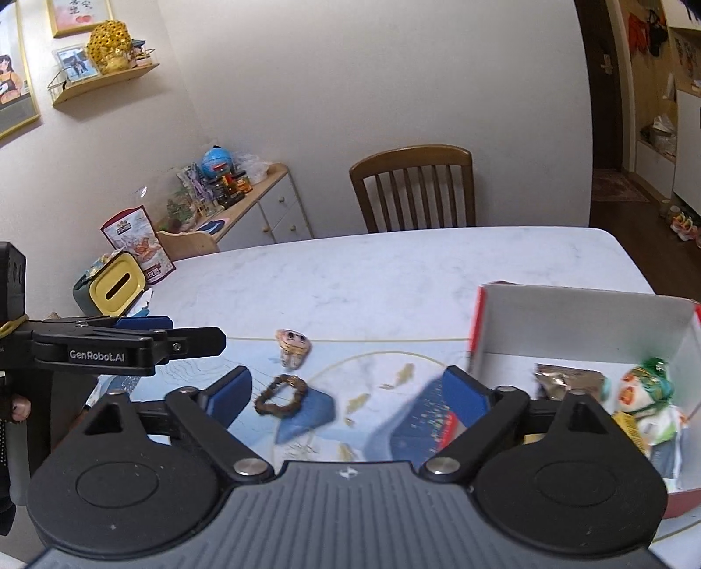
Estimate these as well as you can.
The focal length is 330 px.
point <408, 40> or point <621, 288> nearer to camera point <621, 288>
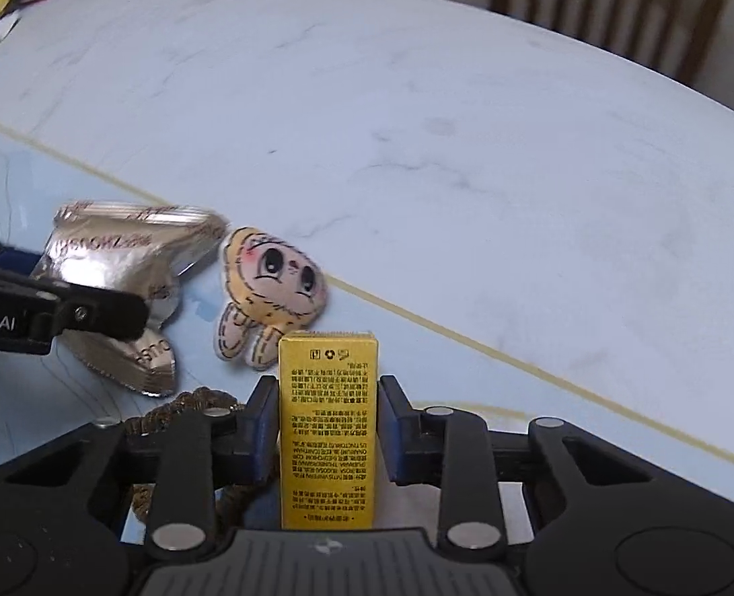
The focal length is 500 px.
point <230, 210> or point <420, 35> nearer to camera point <230, 210>
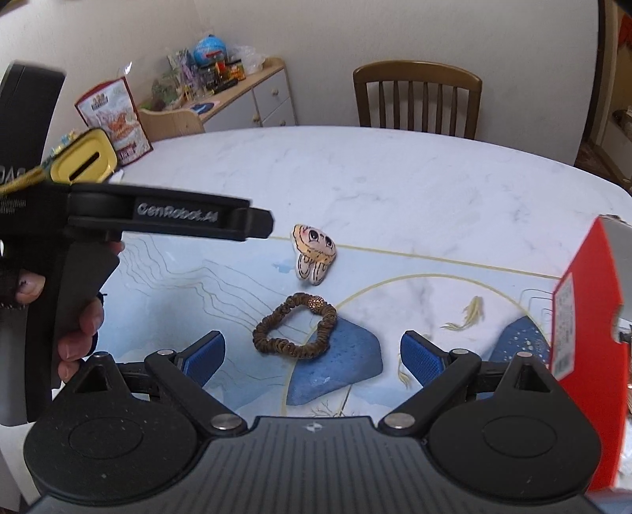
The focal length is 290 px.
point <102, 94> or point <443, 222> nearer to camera point <443, 222>
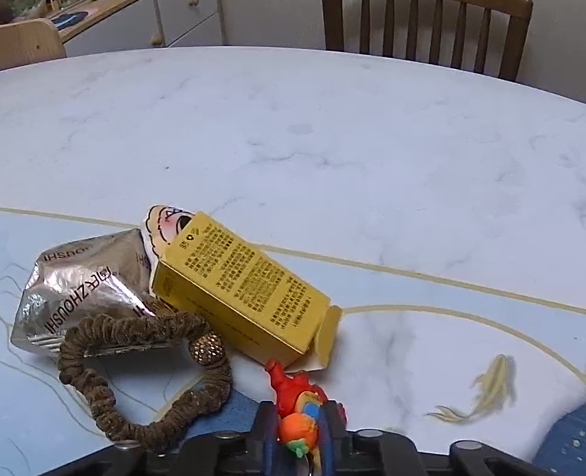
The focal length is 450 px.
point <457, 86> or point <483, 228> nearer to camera point <483, 228>
